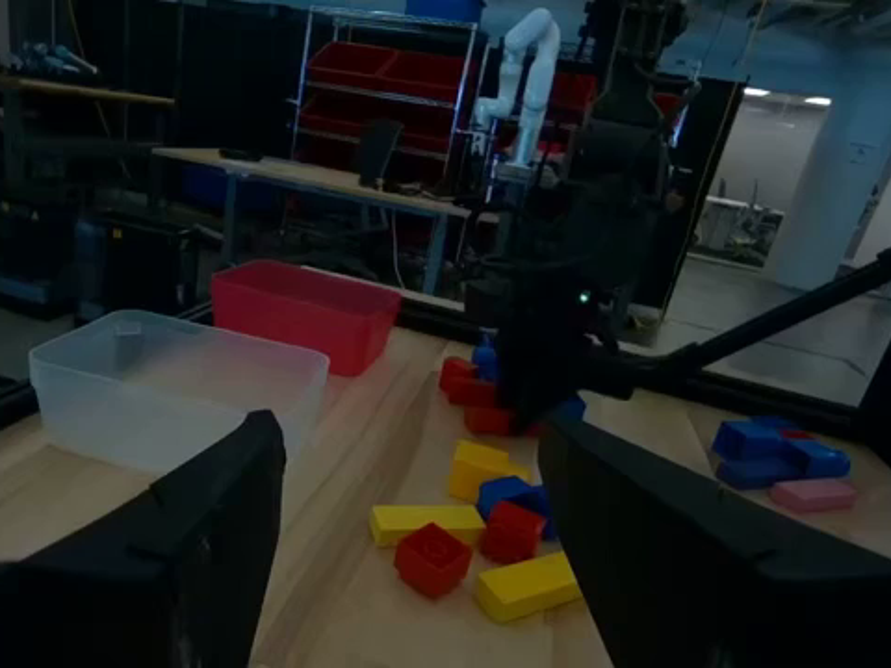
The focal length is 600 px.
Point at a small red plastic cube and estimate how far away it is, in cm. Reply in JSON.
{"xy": [431, 559], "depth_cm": 33.9}
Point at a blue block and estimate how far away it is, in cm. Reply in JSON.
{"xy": [745, 438], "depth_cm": 54.1}
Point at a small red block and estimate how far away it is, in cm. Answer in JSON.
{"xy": [802, 494], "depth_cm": 50.1}
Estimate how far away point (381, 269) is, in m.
3.23
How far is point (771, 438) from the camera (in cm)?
54.9
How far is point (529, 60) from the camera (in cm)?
264.3
